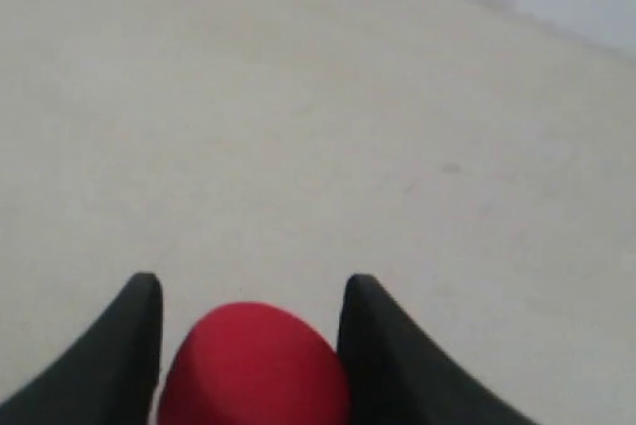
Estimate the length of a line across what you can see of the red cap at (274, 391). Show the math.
Actual size ≈ 3.1 cm
Edge pixels: (162, 391), (348, 391)
Size in the image = 348 − 162 = 186 px
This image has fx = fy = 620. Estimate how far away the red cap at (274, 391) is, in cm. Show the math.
Depth = focal length × actual size ÷ size in the image = 620 × 3.1 ÷ 186 = 10.3 cm
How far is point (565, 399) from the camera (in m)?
0.297
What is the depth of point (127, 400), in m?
0.088
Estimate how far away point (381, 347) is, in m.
0.090
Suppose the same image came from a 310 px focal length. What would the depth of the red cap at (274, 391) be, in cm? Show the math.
Depth = focal length × actual size ÷ size in the image = 310 × 3.1 ÷ 186 = 5.2 cm
